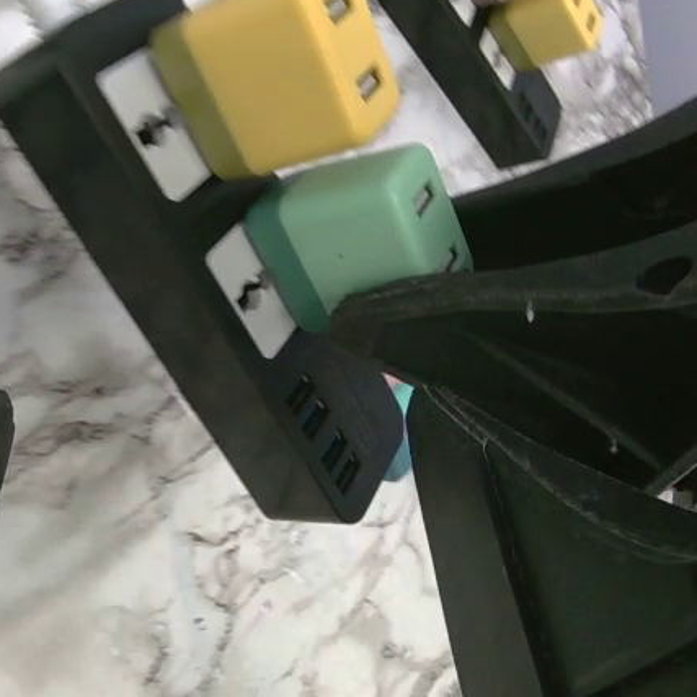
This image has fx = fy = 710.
### What is the fingertip distance to the yellow plug at (276, 69)?
A. 73 mm
B. 300 mm
C. 148 mm
A

### Tell me whether the teal plug at (353, 227) is left or right of the end effector.
A. right
B. left
A

### how far is the teal plug at (353, 227) in front of gripper along the direction its pointing
A. 19 mm
B. 41 mm
C. 88 mm
D. 9 mm
B

